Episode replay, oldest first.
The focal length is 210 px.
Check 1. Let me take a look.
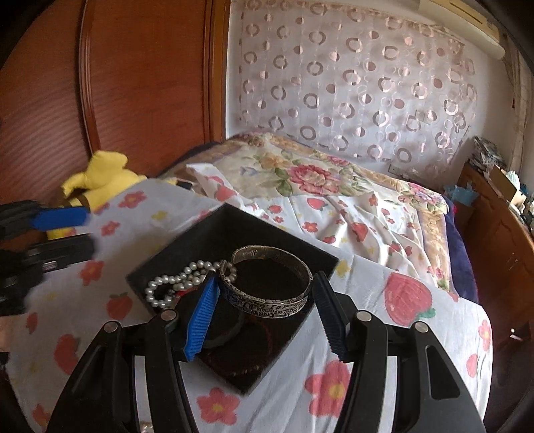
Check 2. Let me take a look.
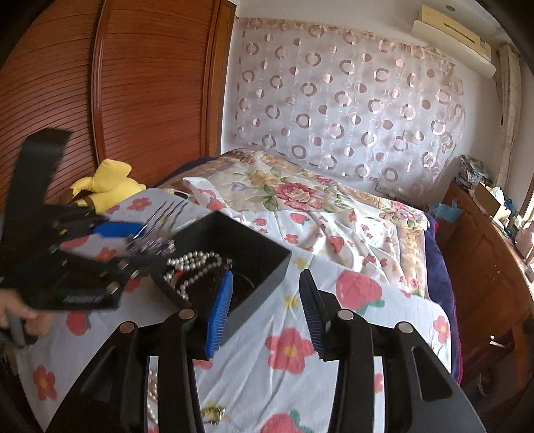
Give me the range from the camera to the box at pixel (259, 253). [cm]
26.1

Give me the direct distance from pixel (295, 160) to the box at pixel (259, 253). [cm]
189.7

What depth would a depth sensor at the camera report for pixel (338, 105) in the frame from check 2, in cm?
154.1

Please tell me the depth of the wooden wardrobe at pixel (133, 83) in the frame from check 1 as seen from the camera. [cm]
55.6

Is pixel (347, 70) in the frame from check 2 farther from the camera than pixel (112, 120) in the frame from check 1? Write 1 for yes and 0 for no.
1

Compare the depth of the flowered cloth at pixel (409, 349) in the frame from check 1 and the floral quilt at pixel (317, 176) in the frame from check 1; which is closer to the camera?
flowered cloth

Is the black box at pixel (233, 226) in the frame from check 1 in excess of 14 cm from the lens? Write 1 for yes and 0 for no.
1

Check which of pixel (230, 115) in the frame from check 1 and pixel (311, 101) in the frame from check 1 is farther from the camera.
pixel (230, 115) in the frame from check 1

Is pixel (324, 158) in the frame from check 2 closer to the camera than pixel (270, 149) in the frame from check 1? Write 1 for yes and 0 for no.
0

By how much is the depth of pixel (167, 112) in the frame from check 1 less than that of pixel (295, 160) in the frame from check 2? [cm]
120.4

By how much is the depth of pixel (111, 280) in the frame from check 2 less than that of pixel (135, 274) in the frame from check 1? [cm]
3.0

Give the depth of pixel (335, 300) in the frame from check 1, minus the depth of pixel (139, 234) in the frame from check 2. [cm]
-10.9

